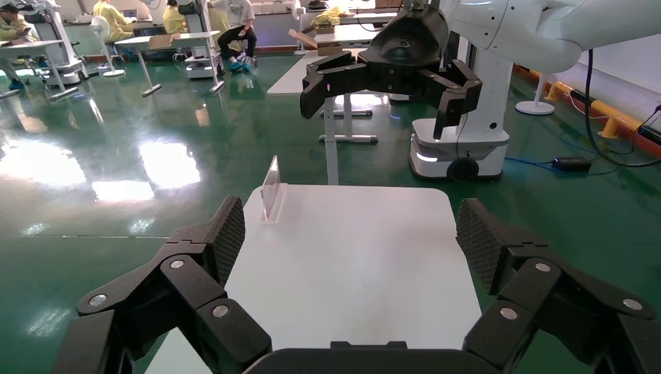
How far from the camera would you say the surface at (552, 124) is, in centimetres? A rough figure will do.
279 cm
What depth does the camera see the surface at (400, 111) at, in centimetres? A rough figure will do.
331 cm
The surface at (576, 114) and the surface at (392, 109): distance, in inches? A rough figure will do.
64 in
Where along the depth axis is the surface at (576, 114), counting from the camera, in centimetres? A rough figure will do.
297 cm
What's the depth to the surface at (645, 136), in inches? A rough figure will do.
86 in
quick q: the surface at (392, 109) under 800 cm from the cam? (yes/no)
yes
